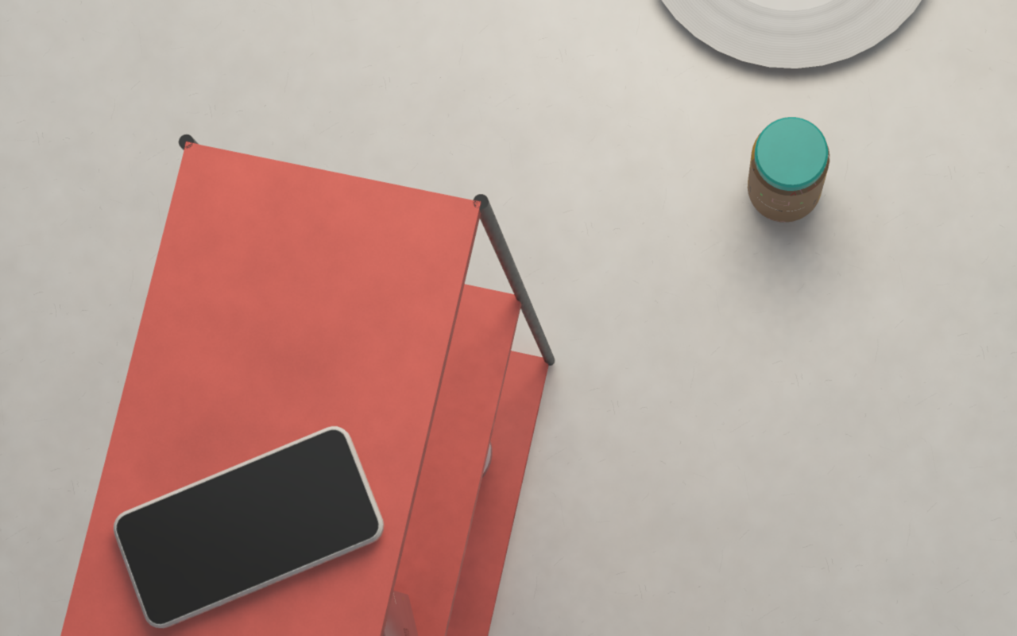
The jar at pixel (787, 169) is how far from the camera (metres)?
Around 1.68m
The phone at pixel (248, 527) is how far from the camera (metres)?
Around 1.16m
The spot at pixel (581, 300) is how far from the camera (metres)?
Around 1.80m
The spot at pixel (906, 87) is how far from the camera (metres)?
Around 1.81m
